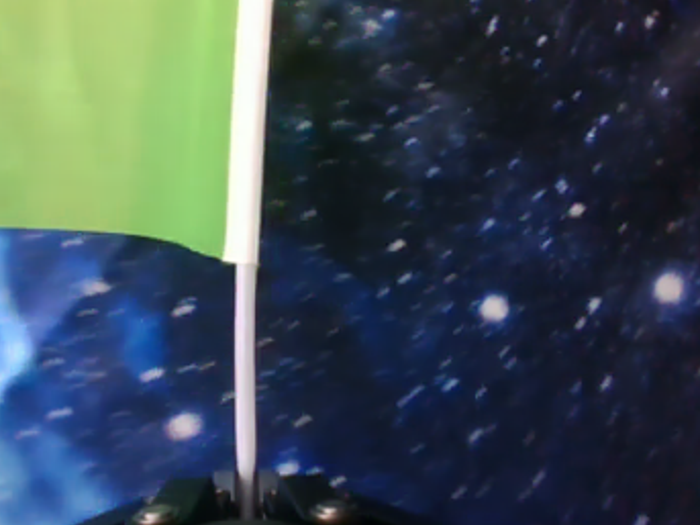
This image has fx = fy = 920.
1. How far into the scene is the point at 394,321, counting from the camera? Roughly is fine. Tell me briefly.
310 millimetres from the camera.
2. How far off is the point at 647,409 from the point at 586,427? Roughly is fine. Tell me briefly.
20 millimetres or so.
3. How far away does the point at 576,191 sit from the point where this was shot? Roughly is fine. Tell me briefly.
The camera is 300 millimetres from the point at 576,191.
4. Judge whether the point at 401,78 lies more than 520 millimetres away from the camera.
No
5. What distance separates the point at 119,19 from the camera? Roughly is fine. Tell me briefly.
Roughly 296 millimetres.
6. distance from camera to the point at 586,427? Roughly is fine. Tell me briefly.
Estimated at 313 millimetres.
